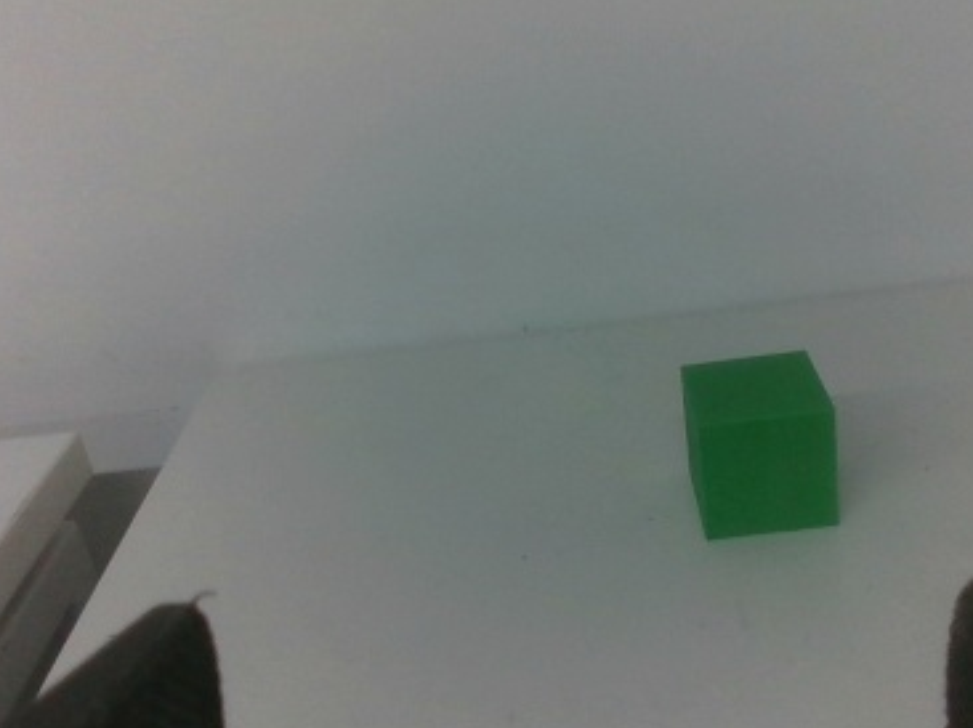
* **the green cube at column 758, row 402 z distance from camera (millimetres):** 451
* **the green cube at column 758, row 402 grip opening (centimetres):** 5.2
